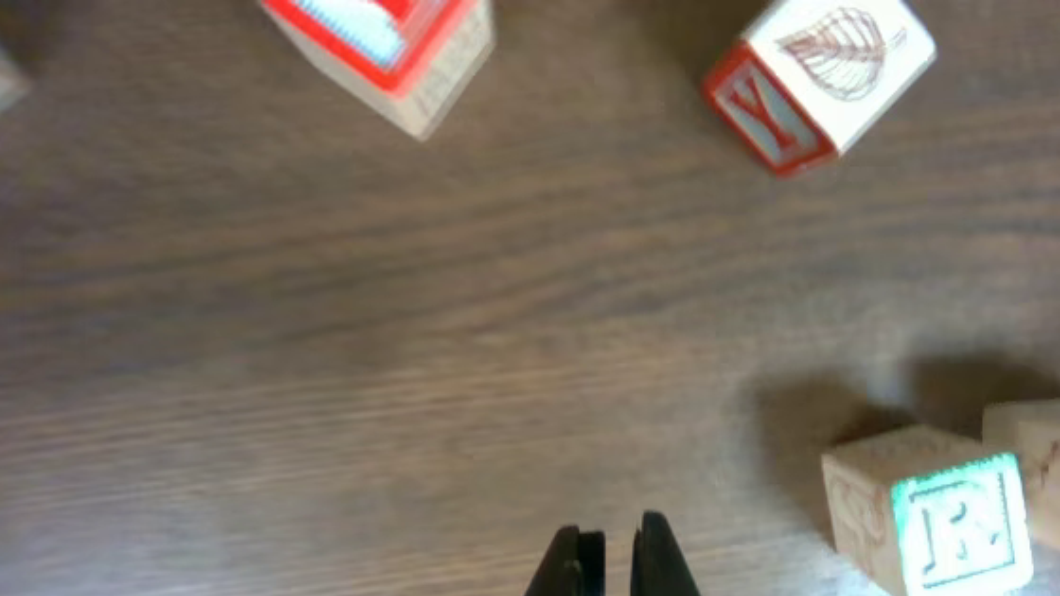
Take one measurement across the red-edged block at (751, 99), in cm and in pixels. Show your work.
Real size ≈ 3.1 cm
Edges: (720, 63), (809, 166)
Apparent size = √((809 - 720)² + (166 - 63)²) = 136 px
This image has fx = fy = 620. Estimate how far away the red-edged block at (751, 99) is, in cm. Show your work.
Distance = focal length · real size / apparent size = 620 · 3.1 / 136 = 14.1 cm
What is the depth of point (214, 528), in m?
0.144
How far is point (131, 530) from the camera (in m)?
0.142
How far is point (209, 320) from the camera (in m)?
0.142
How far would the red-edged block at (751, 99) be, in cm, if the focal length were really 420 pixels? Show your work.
Distance = focal length · real size / apparent size = 420 · 3.1 / 136 = 9.6 cm
